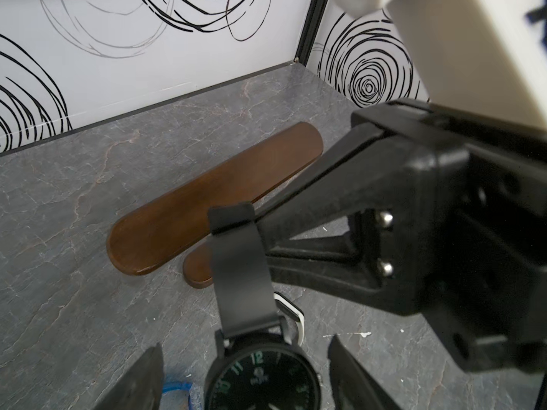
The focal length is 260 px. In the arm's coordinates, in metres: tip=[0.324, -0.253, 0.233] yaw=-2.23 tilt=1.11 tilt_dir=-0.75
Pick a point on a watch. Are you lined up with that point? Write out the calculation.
Watch: at (262, 386)
Spot straight below the gripper: (244, 357)
Error right in the image ≈ 0.003 m
Error up in the image ≈ -0.009 m
Image right, in the arm's axes = (cos(yaw), sin(yaw)) = (cos(-2.23), sin(-2.23)) = (-0.612, -0.790)
Image up, in the arm's axes = (-sin(yaw), cos(yaw)) = (0.790, -0.612)
Move = error right · image right + error up · image up = 0.003 · (-0.612, -0.790) + (-0.009) · (0.790, -0.612) = (-0.009, 0.003) m
New position = tip + move = (0.324, -0.253) + (-0.009, 0.003) = (0.315, -0.250) m
Length of the move = √((-0.009)² + 0.003²) = 0.009 m
Lined up (within 0.02 m)? 0.009 < 0.02, so yes
